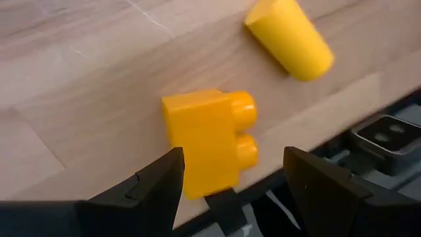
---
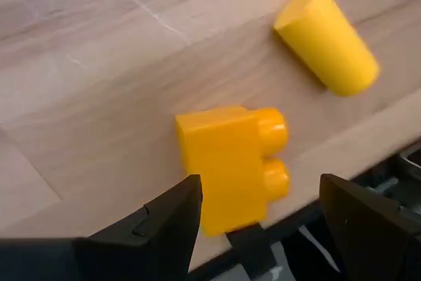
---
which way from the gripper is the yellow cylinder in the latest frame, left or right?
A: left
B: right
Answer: B: right
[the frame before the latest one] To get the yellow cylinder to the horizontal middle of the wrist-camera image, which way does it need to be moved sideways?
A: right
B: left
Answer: B: left
